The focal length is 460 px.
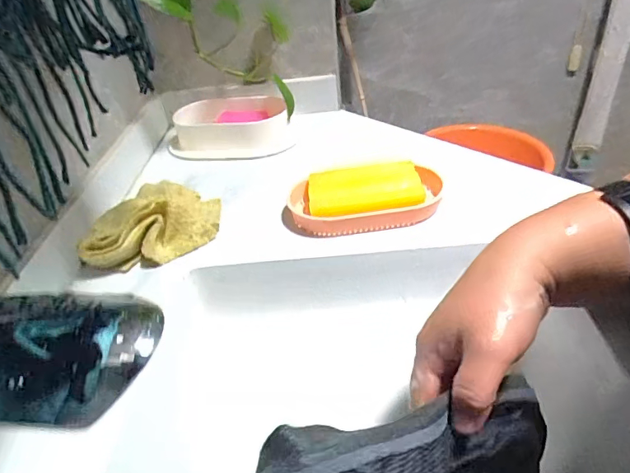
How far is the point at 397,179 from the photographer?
0.440m

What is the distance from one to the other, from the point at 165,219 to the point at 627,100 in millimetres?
1521

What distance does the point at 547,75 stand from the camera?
140.8 cm

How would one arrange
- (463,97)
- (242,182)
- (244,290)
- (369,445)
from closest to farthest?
(369,445) < (244,290) < (242,182) < (463,97)

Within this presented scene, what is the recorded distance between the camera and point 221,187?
581 millimetres

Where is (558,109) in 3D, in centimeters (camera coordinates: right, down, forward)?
(76.4, -39.9, 144.1)

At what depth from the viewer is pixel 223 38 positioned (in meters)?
0.584

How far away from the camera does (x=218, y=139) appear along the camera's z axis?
566 mm

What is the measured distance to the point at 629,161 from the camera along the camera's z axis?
1.498 meters

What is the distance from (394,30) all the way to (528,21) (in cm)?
38.5

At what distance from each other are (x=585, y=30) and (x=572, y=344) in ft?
4.395

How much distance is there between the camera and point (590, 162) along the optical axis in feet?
4.913

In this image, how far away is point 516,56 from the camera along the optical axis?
1.386 metres

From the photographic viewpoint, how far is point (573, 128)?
1459 mm

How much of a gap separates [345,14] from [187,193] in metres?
0.922

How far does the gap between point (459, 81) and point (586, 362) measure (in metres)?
1.272

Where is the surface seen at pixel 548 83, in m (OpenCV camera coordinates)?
(0.721, -0.471, 1.417)

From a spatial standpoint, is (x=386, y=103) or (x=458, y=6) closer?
(x=458, y=6)

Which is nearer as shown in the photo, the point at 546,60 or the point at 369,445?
the point at 369,445

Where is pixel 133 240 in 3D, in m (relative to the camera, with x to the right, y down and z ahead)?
(-0.161, 0.003, 0.407)

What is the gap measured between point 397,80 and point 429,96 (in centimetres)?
12.0

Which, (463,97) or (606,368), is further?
(463,97)

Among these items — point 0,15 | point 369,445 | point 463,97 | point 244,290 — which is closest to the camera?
point 369,445
